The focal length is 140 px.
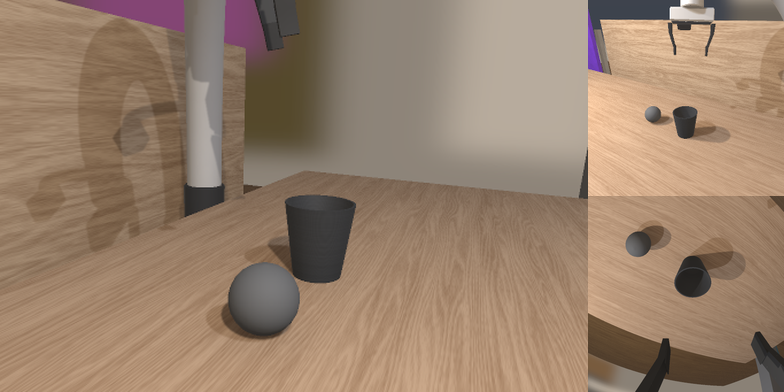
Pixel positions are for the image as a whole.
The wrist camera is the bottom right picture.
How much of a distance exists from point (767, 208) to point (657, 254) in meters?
0.336

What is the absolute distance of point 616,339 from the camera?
2.419 m

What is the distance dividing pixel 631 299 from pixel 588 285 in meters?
0.196

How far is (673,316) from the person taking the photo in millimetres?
536

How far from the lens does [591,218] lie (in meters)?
0.284

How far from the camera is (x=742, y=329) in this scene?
0.588 metres

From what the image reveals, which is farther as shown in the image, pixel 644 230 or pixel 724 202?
pixel 644 230

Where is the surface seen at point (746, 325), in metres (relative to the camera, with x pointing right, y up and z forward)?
(0.276, -0.143, 0.566)

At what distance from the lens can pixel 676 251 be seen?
0.361 meters

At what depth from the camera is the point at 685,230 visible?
323 millimetres

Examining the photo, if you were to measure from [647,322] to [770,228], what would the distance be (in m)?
0.576

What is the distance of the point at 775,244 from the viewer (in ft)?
1.072

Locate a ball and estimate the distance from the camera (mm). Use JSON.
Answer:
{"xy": [638, 244], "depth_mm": 285}

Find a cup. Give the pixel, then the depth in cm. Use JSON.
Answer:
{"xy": [692, 278], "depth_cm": 39.0}

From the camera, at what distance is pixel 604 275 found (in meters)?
0.415

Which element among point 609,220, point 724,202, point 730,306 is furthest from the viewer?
point 730,306

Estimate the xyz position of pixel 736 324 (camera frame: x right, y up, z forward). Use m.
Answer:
(0.225, -0.133, 0.559)

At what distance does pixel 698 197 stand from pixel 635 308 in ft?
1.452
